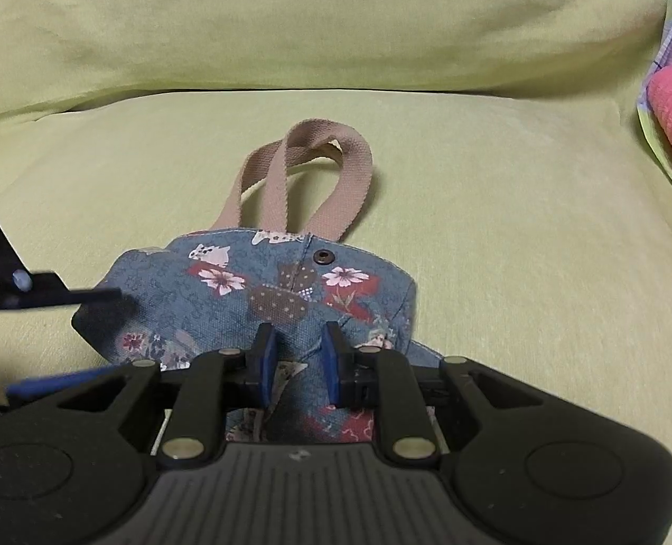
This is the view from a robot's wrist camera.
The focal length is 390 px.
1. Find the small blue flowered shopping bag. Give the pixel, then the depth in centimetres.
x=255, y=293, 16.0 centimeters
2. Camera-wise, the surface at x=520, y=78 or the sofa seat at x=519, y=245, which is closer? Answer in a sentence.
The sofa seat at x=519, y=245 sits closer.
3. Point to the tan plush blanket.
I don't see the tan plush blanket anywhere in the frame.
4. Which object, the surface at x=199, y=254 or the surface at x=574, y=36, has more distance to the camera? Tell me briefly.
The surface at x=574, y=36, by depth.
5. depth from camera for the surface at x=15, y=0
Tell me briefly.
Depth: 39.9 centimeters.
